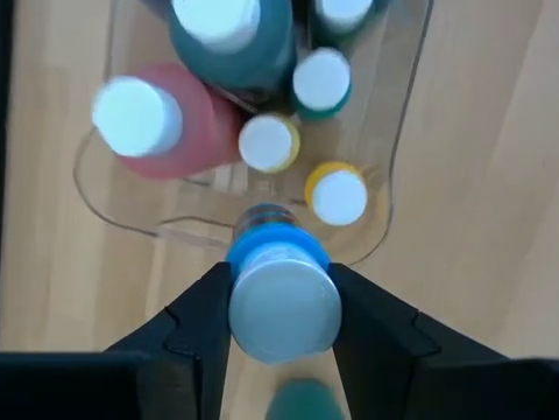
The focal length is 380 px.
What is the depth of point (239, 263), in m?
0.107
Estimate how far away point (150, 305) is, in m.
0.333
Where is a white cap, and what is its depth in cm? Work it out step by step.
Pixel: (136, 112)
Endpoints: (137, 78), (137, 156)
Apparent size = 156 - 78 = 78 px
Actual size: about 2.7 cm
Depth = focal length * actual size / apparent size = 380 * 2.7 / 78 = 13.2 cm
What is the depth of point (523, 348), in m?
0.288
